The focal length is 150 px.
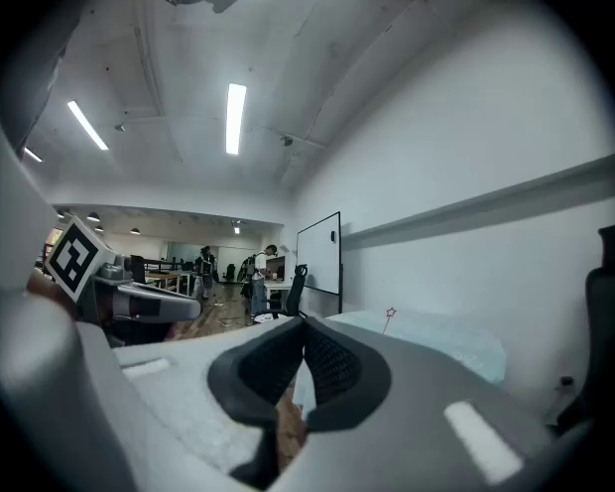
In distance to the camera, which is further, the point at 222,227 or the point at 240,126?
the point at 222,227

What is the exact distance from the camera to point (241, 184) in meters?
3.190

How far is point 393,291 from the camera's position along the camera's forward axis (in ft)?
4.082

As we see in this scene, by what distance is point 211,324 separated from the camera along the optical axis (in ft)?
7.220

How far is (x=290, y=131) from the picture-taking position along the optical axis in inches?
78.58

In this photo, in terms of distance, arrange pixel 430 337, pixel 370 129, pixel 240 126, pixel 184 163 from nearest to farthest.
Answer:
pixel 430 337 < pixel 370 129 < pixel 240 126 < pixel 184 163

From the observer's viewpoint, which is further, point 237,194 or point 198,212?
point 237,194

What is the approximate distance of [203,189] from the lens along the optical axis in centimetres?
285.2

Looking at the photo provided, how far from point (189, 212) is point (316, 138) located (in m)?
2.957

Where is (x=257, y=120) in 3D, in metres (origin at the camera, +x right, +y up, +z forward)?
(-0.735, 1.852, 1.756)

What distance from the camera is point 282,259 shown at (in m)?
4.332

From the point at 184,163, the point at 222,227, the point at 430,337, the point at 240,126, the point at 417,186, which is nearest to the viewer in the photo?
the point at 430,337

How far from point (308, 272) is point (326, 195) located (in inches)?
45.73

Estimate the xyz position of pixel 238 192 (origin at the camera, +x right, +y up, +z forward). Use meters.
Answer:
(-1.575, 1.212, 3.133)

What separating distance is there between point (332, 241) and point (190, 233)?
5396 mm

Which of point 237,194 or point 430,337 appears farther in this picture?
point 237,194

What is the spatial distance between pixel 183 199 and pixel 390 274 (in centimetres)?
397.9

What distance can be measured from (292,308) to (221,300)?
3.346m

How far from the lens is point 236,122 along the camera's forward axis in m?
1.484

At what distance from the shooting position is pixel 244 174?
3176 mm

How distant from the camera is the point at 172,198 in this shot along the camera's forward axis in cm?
255.5

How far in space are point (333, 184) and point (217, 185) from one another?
104.40 inches

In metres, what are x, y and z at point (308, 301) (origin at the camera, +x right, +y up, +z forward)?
(0.029, -1.033, 2.719)
